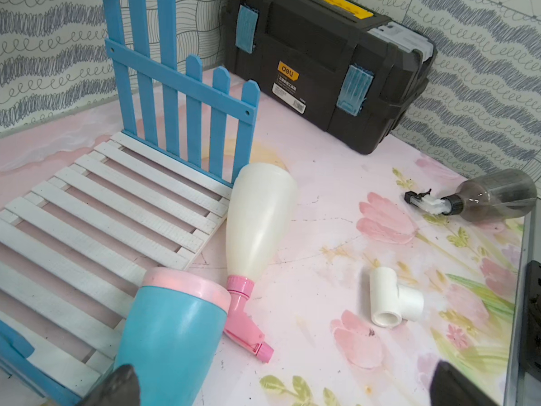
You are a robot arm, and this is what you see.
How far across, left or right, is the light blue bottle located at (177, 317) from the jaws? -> left 86 mm
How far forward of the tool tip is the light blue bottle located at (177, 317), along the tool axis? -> 119 mm
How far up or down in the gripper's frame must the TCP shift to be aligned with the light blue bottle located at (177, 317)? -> down 96 mm
